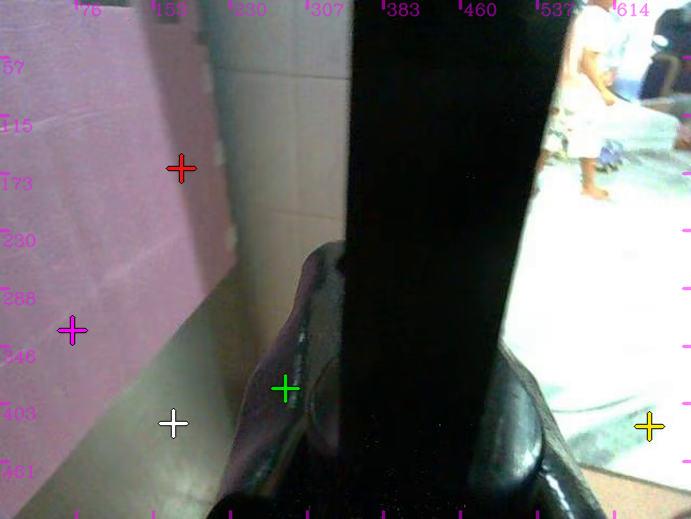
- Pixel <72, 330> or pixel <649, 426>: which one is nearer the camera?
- Of pixel <649, 426> and pixel <72, 330>, the one nearer the lens is pixel <72, 330>.
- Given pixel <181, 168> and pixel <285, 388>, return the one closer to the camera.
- Comparing pixel <181, 168> and pixel <285, 388>, the smaller distance from the camera belongs to pixel <285, 388>.
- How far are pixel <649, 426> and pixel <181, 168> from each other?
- The distance of pixel <649, 426> from pixel <181, 168> is about 114.6 cm.
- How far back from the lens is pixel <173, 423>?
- From the viewpoint of this photo, pixel <173, 423> is 63.3 cm away.
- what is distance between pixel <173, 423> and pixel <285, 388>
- Pixel <285, 388> lies at a distance from pixel <173, 423> of about 66.0 cm.
